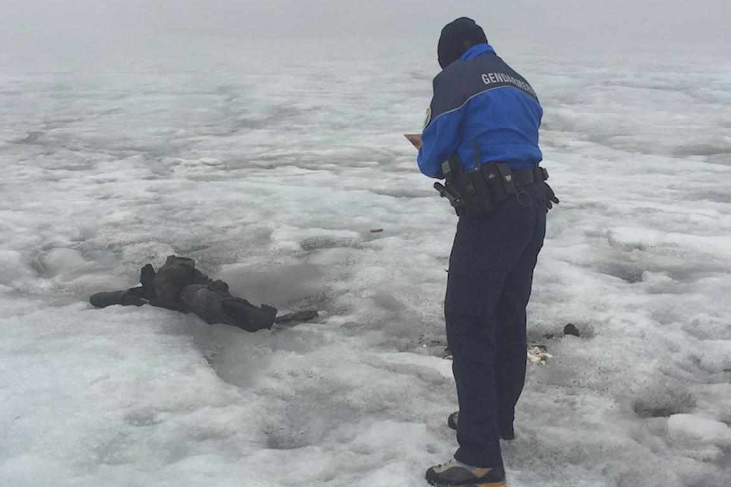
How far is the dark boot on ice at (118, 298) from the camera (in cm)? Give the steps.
Opposite edges: (89, 299), (145, 295)
Actual span ~ 38.1 cm
Apparent span = sqrt((145 - 89)**2 + (299 - 295)**2) = 56 px
Focal length ~ 660 px
Distance from the camera = focal length * actual span / apparent span = 660 * 38.1 / 56 = 449.0 cm
